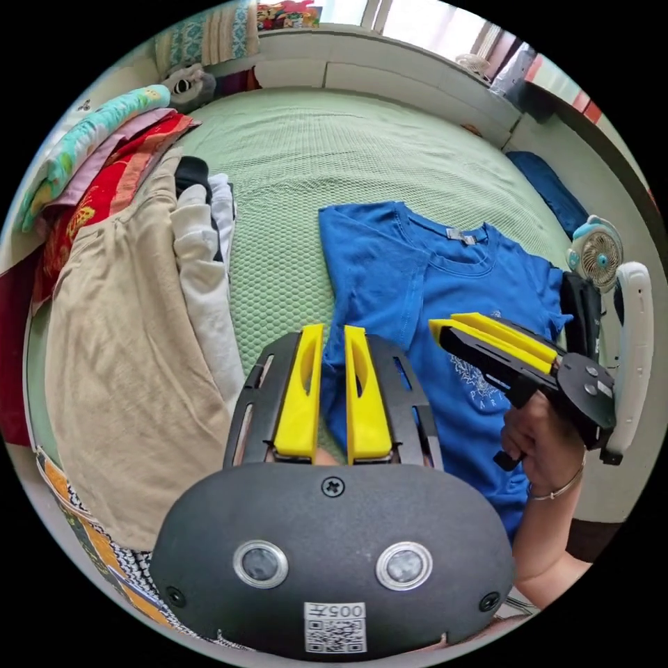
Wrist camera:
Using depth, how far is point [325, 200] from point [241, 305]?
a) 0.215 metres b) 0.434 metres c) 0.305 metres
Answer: a)
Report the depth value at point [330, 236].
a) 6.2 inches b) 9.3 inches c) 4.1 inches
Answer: b)
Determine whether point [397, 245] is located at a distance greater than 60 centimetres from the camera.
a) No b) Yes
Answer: a)
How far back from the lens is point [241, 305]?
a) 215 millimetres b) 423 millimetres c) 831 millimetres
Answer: a)
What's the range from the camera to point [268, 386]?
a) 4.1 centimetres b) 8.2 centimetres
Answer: b)
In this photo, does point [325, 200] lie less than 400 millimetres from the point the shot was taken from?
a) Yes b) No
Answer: a)
